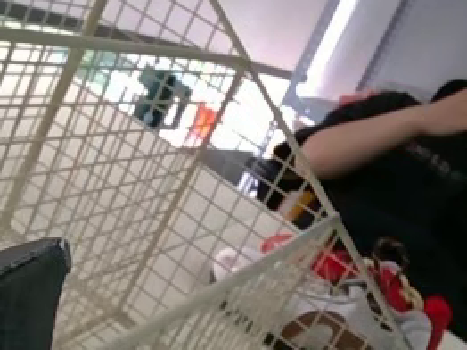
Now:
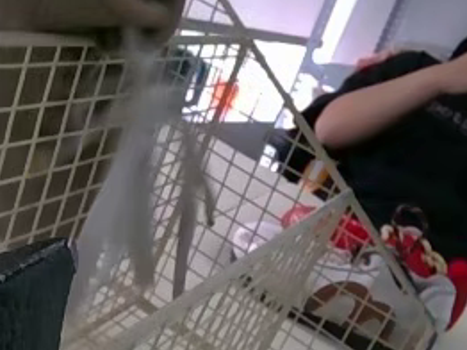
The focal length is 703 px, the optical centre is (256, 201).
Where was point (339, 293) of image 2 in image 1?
[316, 322]
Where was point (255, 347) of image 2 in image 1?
out of view
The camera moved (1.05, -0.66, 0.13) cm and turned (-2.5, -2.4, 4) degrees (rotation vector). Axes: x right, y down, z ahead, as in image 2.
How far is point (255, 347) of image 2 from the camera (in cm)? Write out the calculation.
Match in image 1: out of view, so can't triangulate
Depth by eye ≈ 37.0 cm
